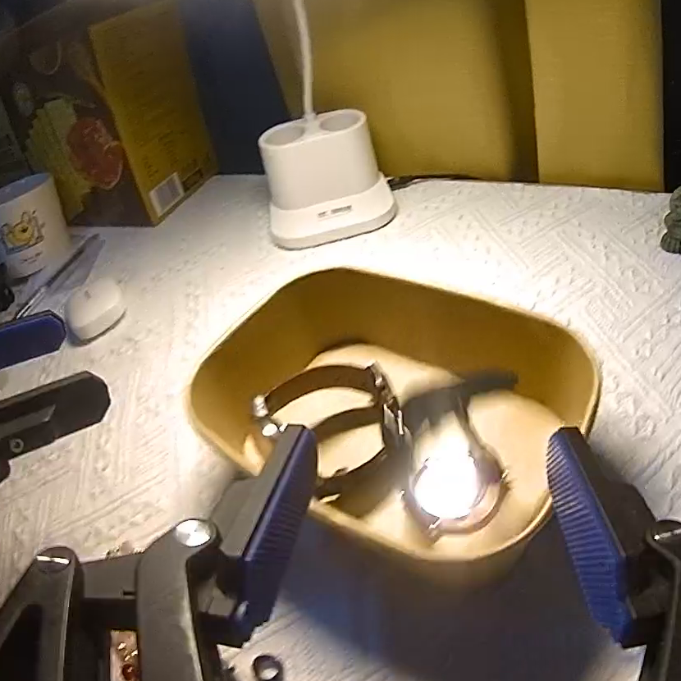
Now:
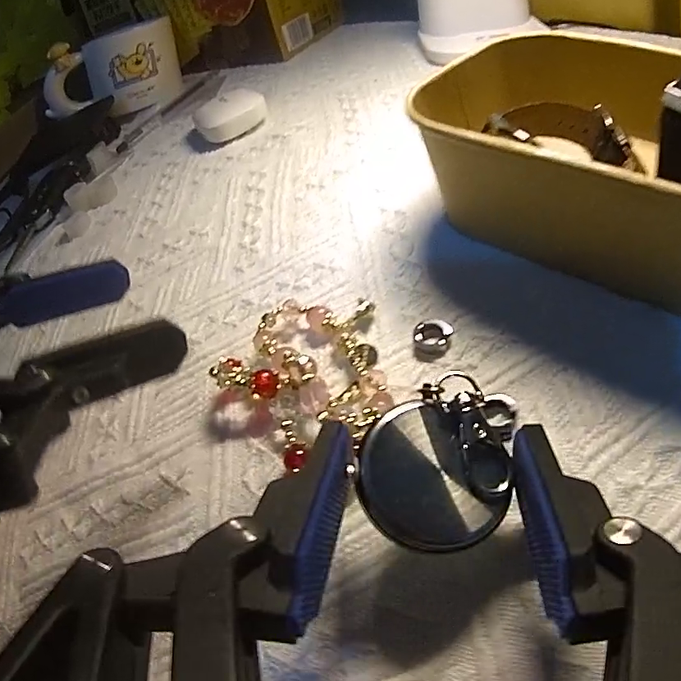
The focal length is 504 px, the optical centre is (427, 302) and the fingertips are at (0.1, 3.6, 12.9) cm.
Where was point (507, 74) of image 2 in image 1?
[306, 312]
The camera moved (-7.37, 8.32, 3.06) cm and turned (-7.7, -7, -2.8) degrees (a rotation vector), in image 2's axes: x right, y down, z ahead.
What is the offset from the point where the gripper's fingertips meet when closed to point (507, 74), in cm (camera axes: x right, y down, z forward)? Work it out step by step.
In image 1: (306, 312)
Lens distortion: too large to triangulate
Depth by eye ≈ 23.5 cm
Right of the camera ≈ 4.1 cm
Down from the camera ≈ -11.6 cm
From the fingertips = (right, down, depth) - fingertips = (4.1, -11.6, 23.5) - (0.1, 3.6, 12.9) = (4.0, -15.2, 10.6) cm
If I closed now, would that point be between the fingertips? no
